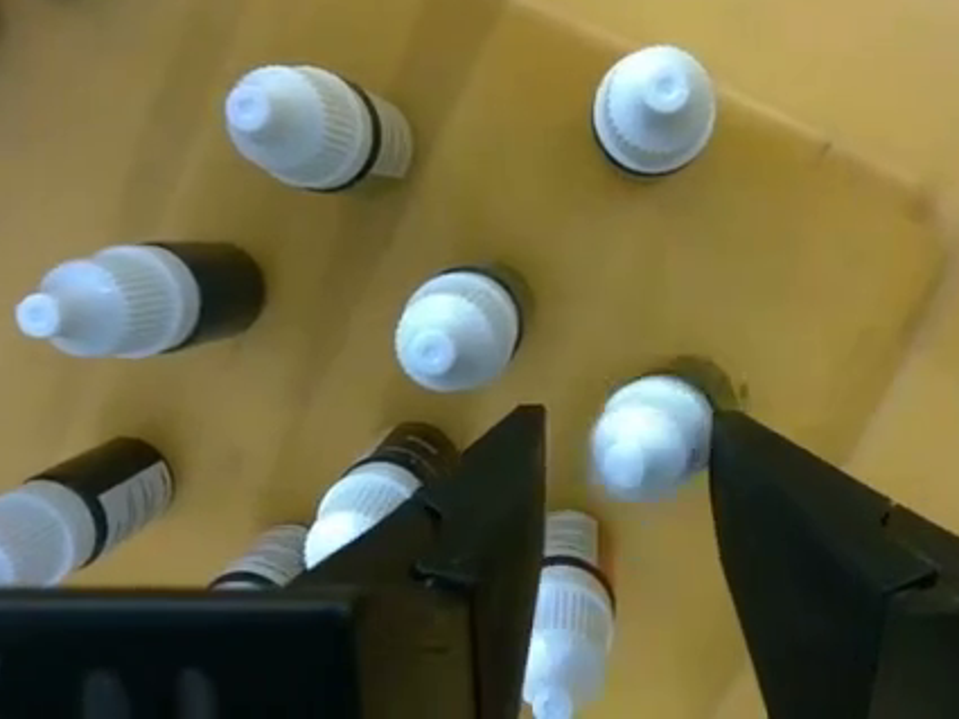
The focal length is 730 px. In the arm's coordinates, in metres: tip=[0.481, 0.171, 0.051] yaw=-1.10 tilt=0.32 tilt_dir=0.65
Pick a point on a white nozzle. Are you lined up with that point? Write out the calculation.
White nozzle: at (655, 422)
Where the gripper would land: (641, 446)
Error right in the image ≈ 0.001 m
Error up in the image ≈ 0.005 m
Image right, in the arm's axes = (cos(yaw), sin(yaw)) = (cos(-1.10), sin(-1.10)) = (0.454, -0.891)
Image up, in the arm's axes = (-sin(yaw), cos(yaw)) = (0.891, 0.454)
Move = error right × image right + error up × image up = 0.001 × (0.454, -0.891) + 0.005 × (0.891, 0.454) = (0.005, 0.001) m
Target = tip + move = (0.481, 0.171) + (0.005, 0.001) = (0.486, 0.172) m
Length of the move = √(0.005² + 0.001²) = 0.005 m
Lined up (within 0.02 m)? 0.005 < 0.02, so yes
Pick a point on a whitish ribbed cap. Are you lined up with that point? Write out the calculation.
Whitish ribbed cap: at (456, 339)
Where the gripper would land: (641, 446)
Error right in the image ≈ -0.026 m
Error up in the image ≈ 0.017 m
Image right, in the arm's axes = (cos(yaw), sin(yaw)) = (cos(-1.10), sin(-1.10)) = (0.454, -0.891)
Image up, in the arm's axes = (-sin(yaw), cos(yaw)) = (0.891, 0.454)
Move = error right × image right + error up × image up = -0.026 × (0.454, -0.891) + 0.017 × (0.891, 0.454) = (0.003, 0.031) m
Target = tip + move = (0.481, 0.171) + (0.003, 0.031) = (0.484, 0.202) m
Length of the move = √(0.003² + 0.031²) = 0.031 m
Lined up (within 0.02 m)? 0.031 ≥ 0.02, so no
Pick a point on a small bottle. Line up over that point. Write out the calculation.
Small bottle: at (145, 300)
Where the gripper would land: (641, 446)
Error right in the image ≈ -0.074 m
Error up in the image ≈ 0.022 m
Image right, in the arm's axes = (cos(yaw), sin(yaw)) = (cos(-1.10), sin(-1.10)) = (0.454, -0.891)
Image up, in the arm's axes = (-sin(yaw), cos(yaw)) = (0.891, 0.454)
Move = error right × image right + error up × image up = -0.074 × (0.454, -0.891) + 0.022 × (0.891, 0.454) = (-0.014, 0.076) m
Target = tip + move = (0.481, 0.171) + (-0.014, 0.076) = (0.467, 0.247) m
Length of the move = √((-0.014)² + 0.076²) = 0.077 m
Lined up before the move (within 0.02 m)? 0.077 ≥ 0.02, so no
